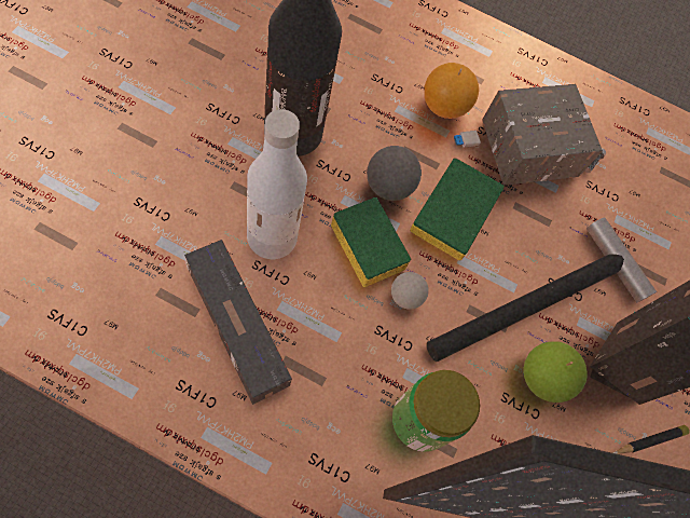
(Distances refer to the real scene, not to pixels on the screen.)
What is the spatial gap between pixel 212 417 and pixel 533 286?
0.409m

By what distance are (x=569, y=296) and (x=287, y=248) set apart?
34.3 centimetres

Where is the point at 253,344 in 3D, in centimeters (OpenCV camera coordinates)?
(-9.6, 9.0, 68.3)

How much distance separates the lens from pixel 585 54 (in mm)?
1871

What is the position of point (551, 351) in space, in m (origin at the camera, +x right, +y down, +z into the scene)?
(0.223, 0.100, 0.708)

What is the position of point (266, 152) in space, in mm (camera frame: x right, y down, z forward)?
(-71, -97, 593)

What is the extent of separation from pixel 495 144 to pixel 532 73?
6.03 inches

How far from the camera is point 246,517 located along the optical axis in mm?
1265

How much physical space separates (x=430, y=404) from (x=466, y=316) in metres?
0.181

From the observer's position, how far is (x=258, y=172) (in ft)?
2.045

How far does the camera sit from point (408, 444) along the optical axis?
2.256 ft

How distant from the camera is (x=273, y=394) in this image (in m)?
0.703

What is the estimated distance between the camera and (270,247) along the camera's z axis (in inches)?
28.93

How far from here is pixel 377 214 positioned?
77.2 cm

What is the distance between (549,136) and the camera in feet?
2.663

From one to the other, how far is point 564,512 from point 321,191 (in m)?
0.490

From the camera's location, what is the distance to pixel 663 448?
0.741 metres

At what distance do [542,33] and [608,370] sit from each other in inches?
55.04
